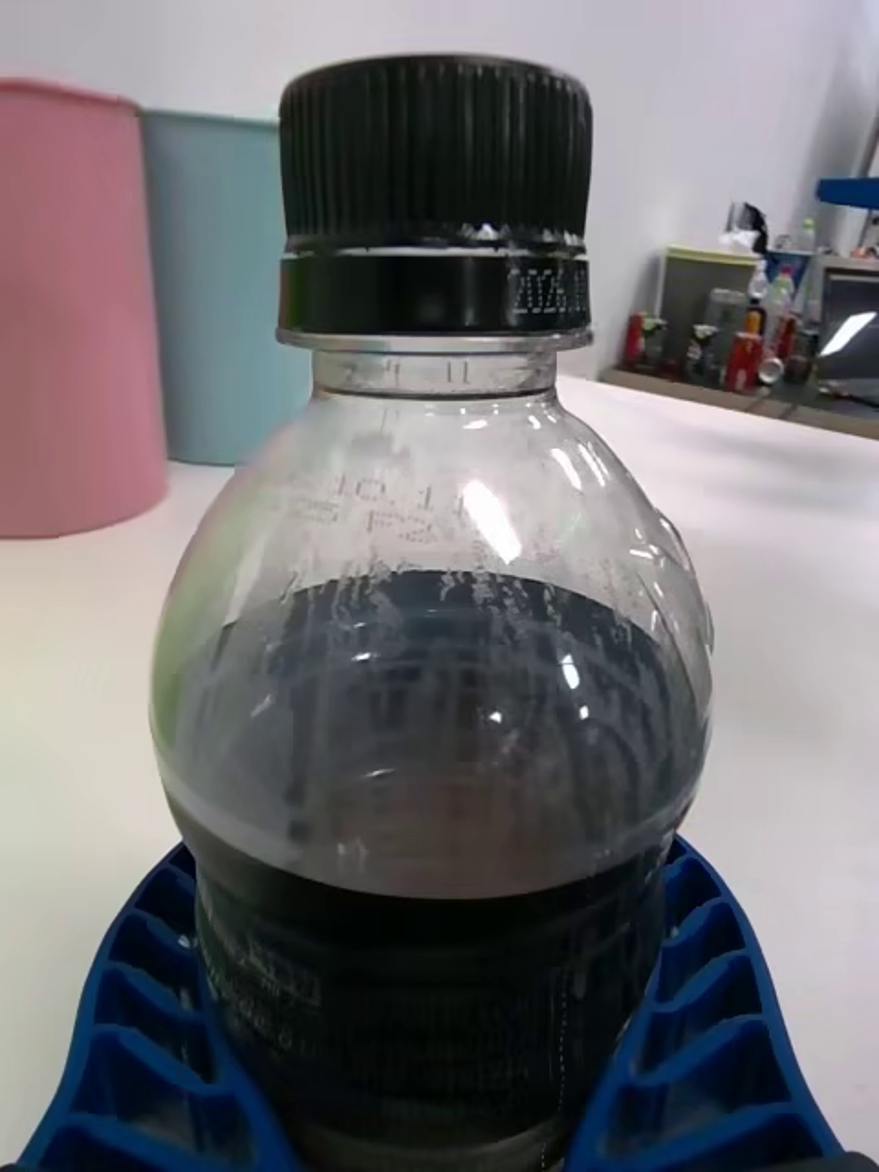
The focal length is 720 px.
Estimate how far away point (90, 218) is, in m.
0.359
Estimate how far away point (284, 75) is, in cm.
61.4
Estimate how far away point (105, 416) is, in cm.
40.5
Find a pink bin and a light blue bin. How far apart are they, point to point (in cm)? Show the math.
Pink bin: at (81, 416), depth ≈ 39.3 cm
Light blue bin: at (215, 206), depth ≈ 44.2 cm
Offset in the image plane ≈ 15.4 cm
Depth offset = 44.2 - 39.3 = 4.9 cm
Straight-line distance = √(offset in the image plane² + depth offset²) = √(15.4² + 4.9²) = 16.2 cm
